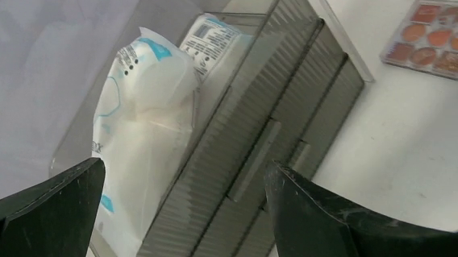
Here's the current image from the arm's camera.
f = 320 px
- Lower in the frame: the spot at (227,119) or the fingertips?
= The fingertips.
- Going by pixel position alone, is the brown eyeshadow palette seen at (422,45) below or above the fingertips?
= Above.
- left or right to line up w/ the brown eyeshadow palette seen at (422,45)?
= right
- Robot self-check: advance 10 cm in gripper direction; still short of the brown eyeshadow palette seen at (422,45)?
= Yep.
